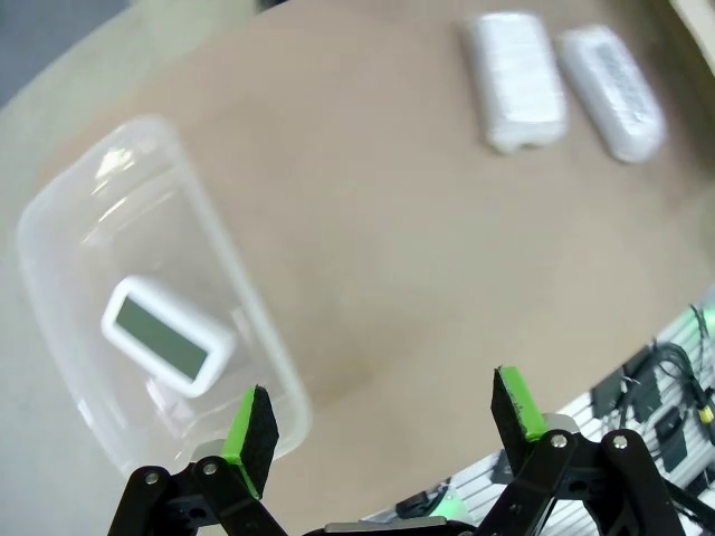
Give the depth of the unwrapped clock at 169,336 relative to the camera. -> 368 mm.
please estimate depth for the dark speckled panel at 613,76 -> 371 mm.
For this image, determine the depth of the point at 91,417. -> 320 mm.
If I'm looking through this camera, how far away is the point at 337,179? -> 418 mm.
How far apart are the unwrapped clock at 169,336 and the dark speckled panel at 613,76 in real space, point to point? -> 573 mm.
